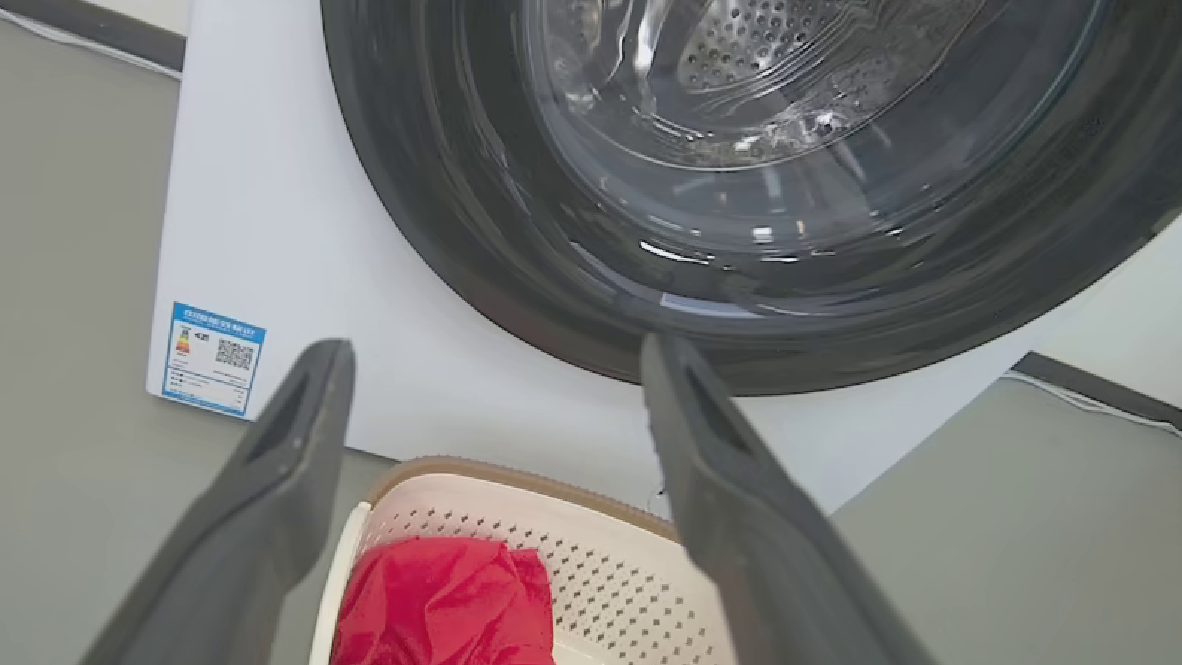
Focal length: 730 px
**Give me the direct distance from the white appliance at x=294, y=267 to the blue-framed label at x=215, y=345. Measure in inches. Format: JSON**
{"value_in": 4}

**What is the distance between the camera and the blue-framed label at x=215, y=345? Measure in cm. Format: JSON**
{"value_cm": 55}

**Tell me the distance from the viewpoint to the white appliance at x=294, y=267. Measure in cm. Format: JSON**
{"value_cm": 50}

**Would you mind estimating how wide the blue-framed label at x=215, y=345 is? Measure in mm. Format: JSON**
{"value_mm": 68}

